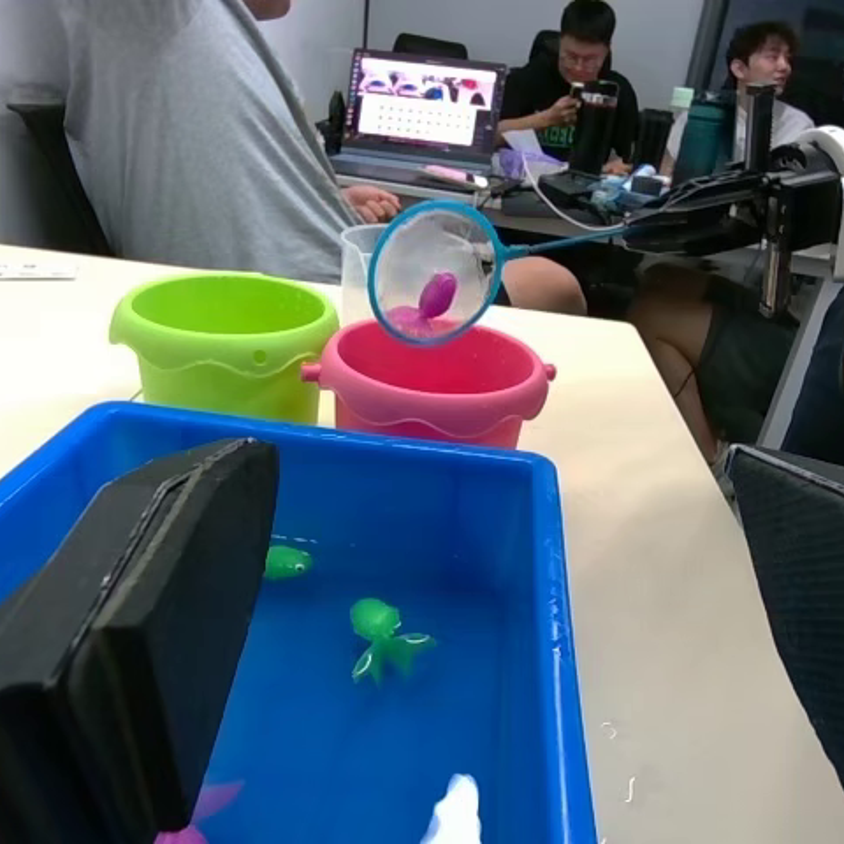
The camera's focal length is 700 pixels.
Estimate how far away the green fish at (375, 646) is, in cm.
28.0
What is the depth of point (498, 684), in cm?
26.5
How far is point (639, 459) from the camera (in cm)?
46.5
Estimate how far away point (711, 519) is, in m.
0.418
